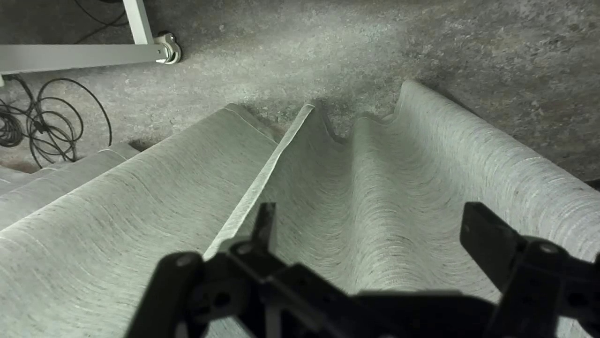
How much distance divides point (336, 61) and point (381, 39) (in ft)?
0.544

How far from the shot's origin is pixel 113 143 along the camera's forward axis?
1.493 meters

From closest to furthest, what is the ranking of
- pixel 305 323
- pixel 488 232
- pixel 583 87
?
1. pixel 305 323
2. pixel 488 232
3. pixel 583 87

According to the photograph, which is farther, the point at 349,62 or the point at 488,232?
the point at 349,62

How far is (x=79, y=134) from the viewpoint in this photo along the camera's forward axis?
1.506 meters

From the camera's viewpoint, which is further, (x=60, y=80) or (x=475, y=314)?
(x=60, y=80)

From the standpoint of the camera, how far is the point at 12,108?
59.62 inches

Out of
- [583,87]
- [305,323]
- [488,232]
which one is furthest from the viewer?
[583,87]

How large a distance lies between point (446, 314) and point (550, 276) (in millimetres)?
33

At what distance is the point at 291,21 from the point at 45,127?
118.6cm

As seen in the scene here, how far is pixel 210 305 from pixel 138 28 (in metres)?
1.230

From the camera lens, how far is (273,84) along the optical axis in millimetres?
1290

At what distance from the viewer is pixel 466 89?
1170 mm

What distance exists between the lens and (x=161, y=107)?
139.9cm

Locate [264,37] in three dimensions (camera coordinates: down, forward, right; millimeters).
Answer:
(-479, 1238, -134)

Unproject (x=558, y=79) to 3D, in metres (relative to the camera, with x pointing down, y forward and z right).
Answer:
(-0.291, 1.106, 0.823)

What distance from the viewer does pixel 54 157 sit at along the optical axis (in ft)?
5.142

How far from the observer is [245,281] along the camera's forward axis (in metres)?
0.106

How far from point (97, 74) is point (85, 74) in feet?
0.186

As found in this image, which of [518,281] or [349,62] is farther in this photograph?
[349,62]

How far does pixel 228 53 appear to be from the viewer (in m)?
1.280

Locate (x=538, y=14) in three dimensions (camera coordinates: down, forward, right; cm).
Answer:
(-48.0, 106.3, 73.2)

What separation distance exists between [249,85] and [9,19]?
100.9 cm
